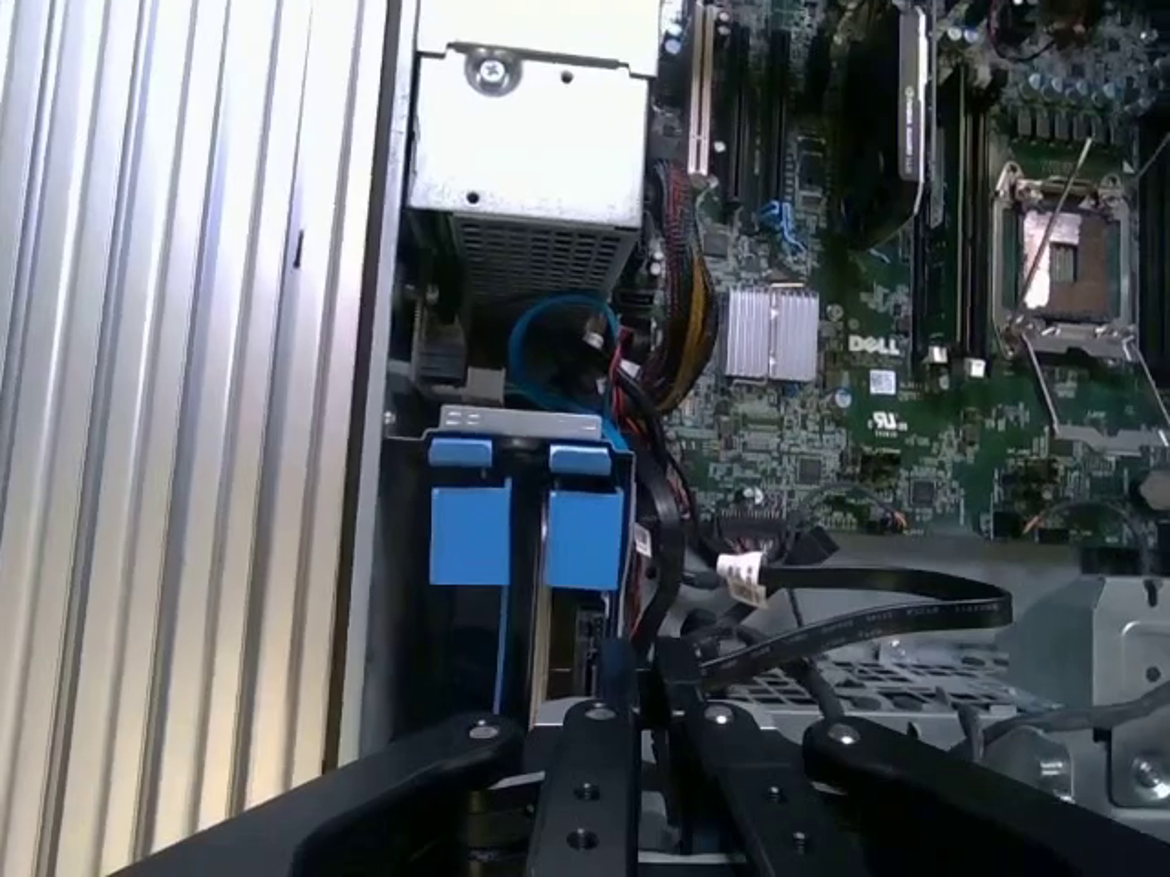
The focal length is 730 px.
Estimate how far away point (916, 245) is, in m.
0.352
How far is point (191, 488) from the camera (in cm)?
33.4
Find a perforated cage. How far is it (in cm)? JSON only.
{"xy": [514, 260], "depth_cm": 22.3}
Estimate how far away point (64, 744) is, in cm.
32.0
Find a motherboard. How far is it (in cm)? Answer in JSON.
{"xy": [904, 379], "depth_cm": 35.1}
